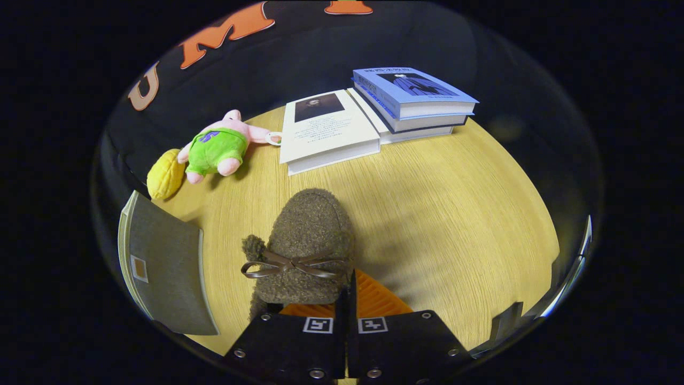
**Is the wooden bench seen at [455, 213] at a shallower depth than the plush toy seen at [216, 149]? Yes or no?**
yes

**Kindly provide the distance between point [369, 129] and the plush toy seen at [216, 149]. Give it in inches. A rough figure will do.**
11in

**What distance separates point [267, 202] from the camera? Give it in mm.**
268mm

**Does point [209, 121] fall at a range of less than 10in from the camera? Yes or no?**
no

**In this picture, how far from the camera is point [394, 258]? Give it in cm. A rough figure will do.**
19cm

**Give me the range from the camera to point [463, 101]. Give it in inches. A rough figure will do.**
8in

